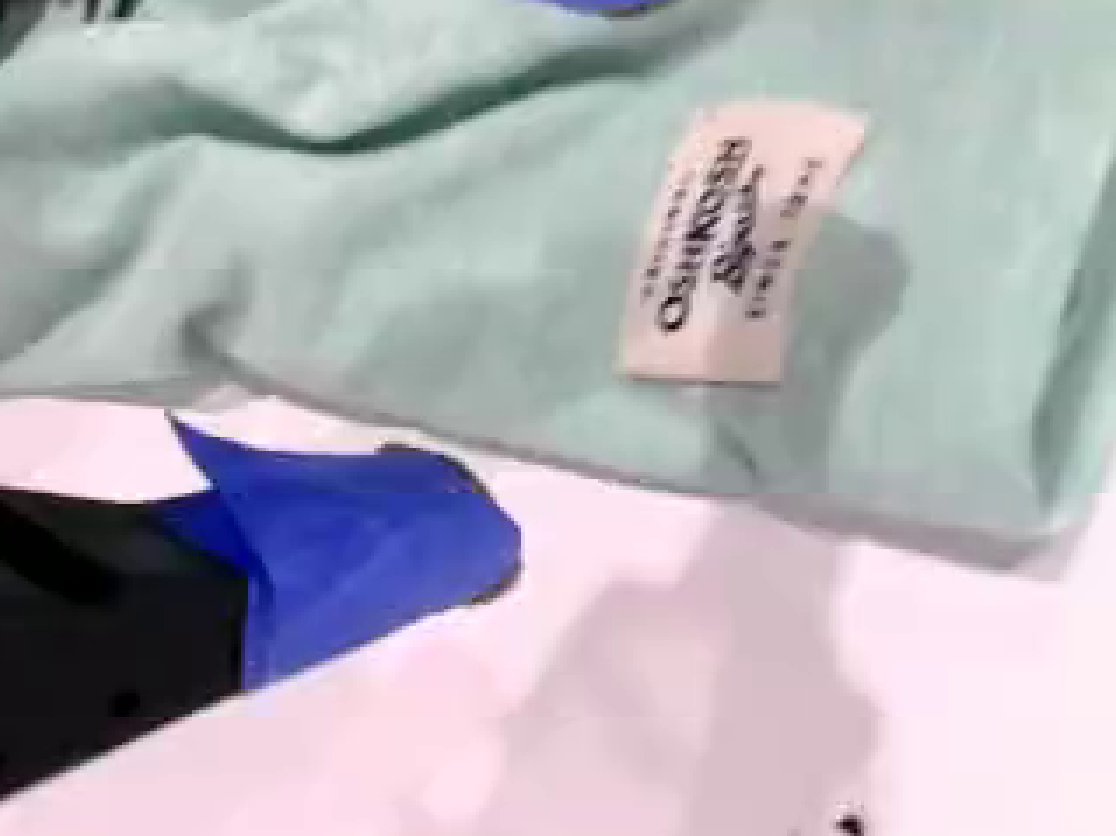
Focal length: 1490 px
How far is the tshirt from where the picture was taken (centimetres)? No need to be exact. Tell me briefly.
It's about 13cm away.
How long is the small white sewn label from one end to the other (centimetres)? No need to be exact. Tell me briefly.
That's around 3cm.
What's the camera's distance to the small white sewn label (centimetres)? No need to be exact. Tell me briefly.
Depth: 14cm.
